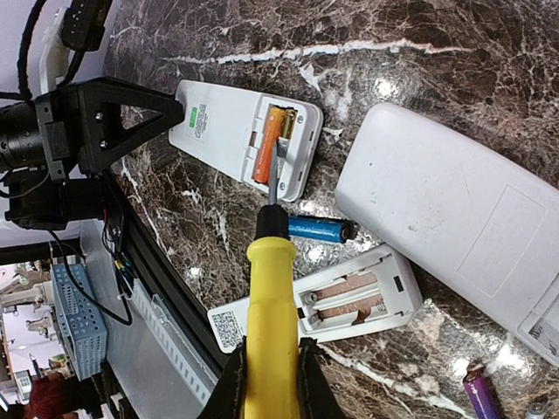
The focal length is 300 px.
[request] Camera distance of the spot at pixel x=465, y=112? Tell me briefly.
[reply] Depth: 103 mm.
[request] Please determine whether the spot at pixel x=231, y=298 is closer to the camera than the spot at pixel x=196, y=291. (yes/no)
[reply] Yes
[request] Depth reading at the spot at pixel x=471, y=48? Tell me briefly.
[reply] About 95 mm from the camera.
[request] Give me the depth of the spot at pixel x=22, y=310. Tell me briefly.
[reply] I'd estimate 2552 mm.
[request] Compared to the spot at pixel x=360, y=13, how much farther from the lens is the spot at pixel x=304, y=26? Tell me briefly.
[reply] It's 24 mm farther away.
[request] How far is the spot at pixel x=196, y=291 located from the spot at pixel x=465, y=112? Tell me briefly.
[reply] It's about 242 mm.
